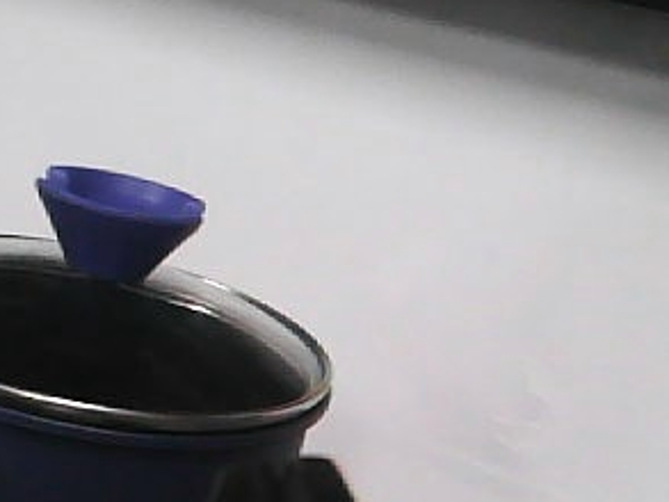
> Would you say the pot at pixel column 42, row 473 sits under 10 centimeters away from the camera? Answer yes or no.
no
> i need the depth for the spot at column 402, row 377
64.5 centimeters
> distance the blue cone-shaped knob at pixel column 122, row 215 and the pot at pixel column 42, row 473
9.3 centimeters
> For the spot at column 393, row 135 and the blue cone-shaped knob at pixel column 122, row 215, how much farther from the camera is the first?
25.8 centimeters
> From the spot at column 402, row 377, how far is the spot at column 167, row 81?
22.9 centimeters
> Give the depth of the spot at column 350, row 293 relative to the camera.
65.1 centimeters
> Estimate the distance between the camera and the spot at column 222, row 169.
67.3 centimeters
